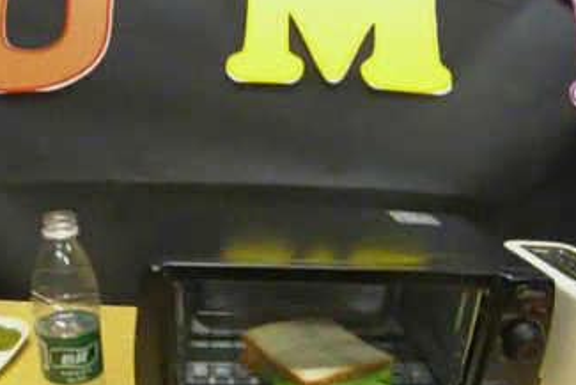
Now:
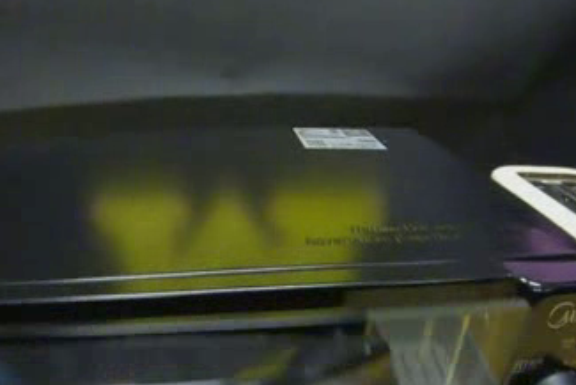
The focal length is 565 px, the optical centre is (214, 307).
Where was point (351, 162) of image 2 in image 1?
[411, 233]
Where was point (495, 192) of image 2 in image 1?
[503, 251]
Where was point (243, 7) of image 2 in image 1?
[344, 123]
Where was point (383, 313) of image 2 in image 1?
[444, 287]
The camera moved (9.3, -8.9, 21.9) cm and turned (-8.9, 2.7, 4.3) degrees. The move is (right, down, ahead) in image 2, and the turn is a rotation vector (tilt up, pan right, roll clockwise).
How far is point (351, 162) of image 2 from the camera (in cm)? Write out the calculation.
In image 1: (411, 233)
Lens distortion: too large to triangulate
Depth: about 26.0 cm
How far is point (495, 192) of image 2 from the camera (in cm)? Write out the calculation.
In image 1: (503, 251)
Lens distortion: too large to triangulate
Depth: about 22.7 cm
